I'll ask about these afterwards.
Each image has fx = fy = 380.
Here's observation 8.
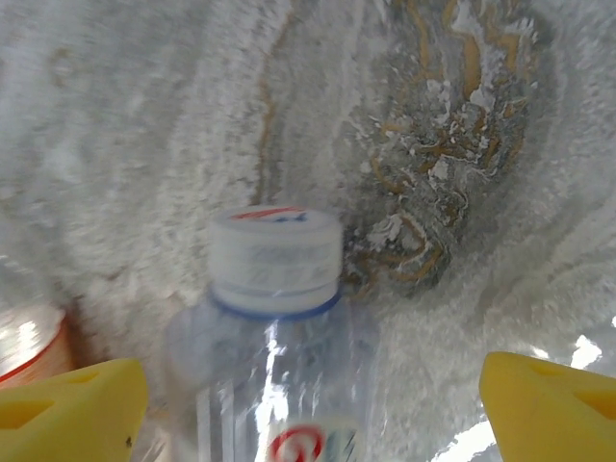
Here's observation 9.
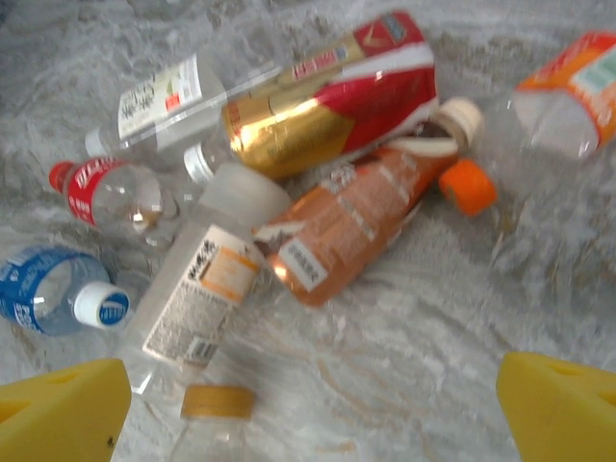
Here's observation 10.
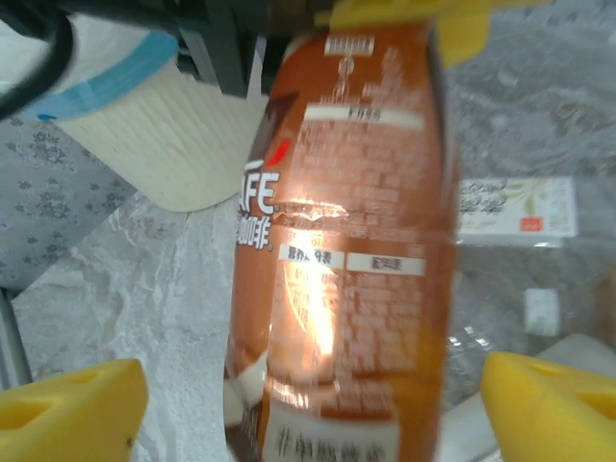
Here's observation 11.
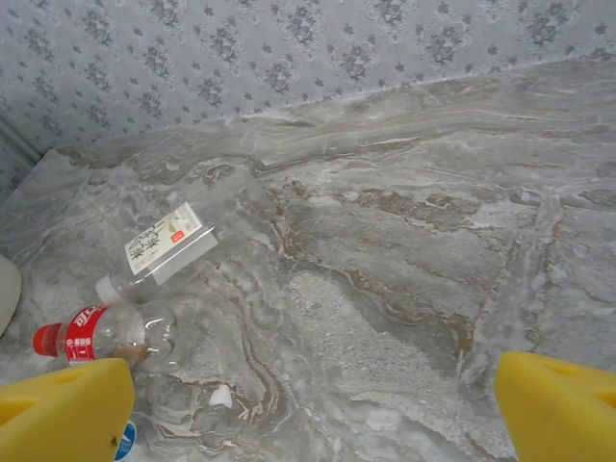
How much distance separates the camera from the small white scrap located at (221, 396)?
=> 31.1cm.
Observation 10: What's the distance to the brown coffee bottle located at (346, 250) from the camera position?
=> 8.3cm, roughly.
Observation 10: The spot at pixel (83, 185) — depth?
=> About 56.1cm.
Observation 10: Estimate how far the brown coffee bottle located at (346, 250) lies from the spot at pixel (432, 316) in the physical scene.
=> I'd say 2.4cm.
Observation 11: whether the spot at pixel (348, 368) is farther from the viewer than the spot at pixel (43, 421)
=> yes
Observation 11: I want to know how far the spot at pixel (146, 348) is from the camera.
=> 35.8cm.
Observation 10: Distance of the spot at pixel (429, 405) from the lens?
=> Somewhere near 8.2cm.
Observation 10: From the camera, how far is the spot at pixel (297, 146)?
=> 8.7cm from the camera.
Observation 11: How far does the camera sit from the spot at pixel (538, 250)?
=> Roughly 30.8cm from the viewpoint.
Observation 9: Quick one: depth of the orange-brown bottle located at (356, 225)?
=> It's roughly 20.5cm from the lens.
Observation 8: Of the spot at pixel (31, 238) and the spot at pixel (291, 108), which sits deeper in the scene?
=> That's the spot at pixel (31, 238).
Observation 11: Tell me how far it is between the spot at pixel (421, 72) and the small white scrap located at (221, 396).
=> They're about 46.6cm apart.
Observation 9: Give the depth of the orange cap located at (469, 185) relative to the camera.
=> Depth: 20.9cm.
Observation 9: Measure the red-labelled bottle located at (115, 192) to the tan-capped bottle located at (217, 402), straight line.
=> They're about 16.7cm apart.
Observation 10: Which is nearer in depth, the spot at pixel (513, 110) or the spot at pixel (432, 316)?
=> It's the spot at pixel (432, 316).
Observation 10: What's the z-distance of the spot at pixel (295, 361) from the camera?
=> Depth: 8.4cm.
